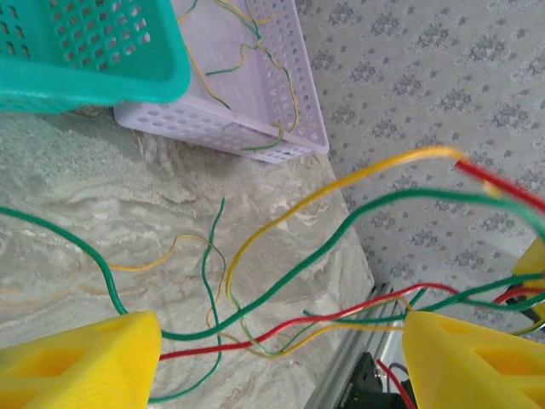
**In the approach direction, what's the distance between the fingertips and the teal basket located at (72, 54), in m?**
about 0.203 meters

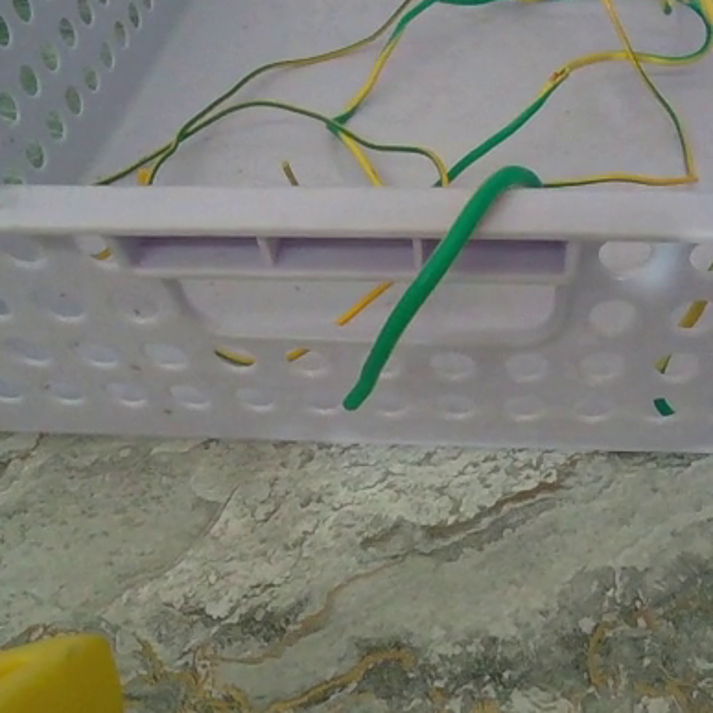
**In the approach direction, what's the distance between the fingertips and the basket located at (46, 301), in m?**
about 0.057 meters

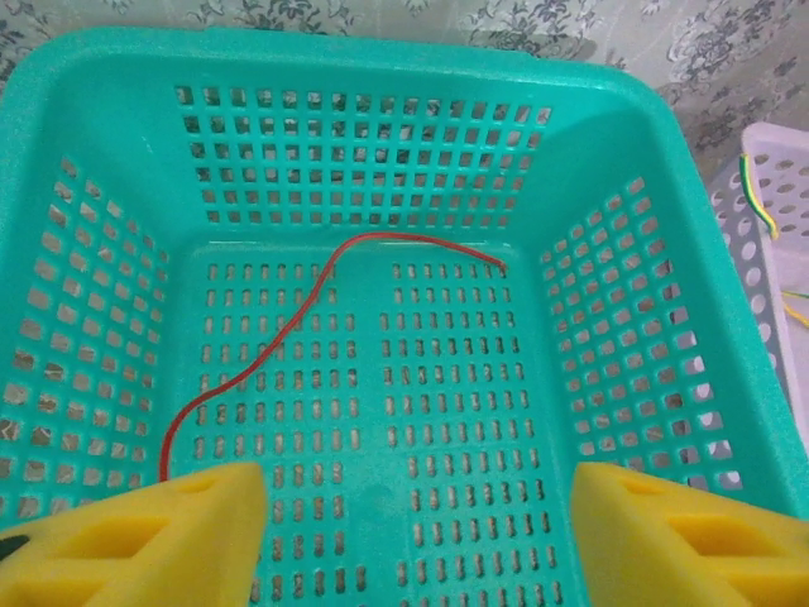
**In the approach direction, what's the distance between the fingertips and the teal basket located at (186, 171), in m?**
about 0.164 meters

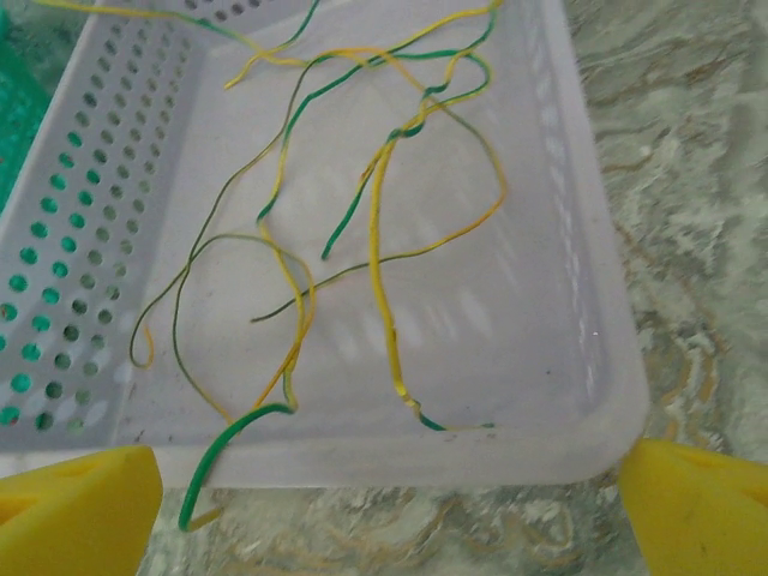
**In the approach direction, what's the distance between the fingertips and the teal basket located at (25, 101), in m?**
about 0.231 meters

